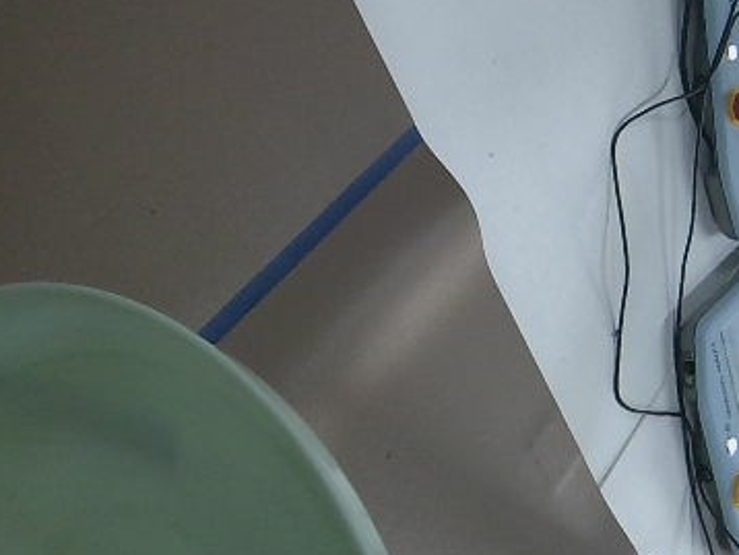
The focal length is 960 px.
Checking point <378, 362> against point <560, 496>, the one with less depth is point <378, 362>.
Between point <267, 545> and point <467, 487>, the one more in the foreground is point <267, 545>.
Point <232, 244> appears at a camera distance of forty-two centimetres.
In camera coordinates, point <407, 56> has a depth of sixty-two centimetres.
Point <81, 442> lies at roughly twenty-three centimetres from the camera.
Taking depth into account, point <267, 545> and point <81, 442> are six centimetres apart.
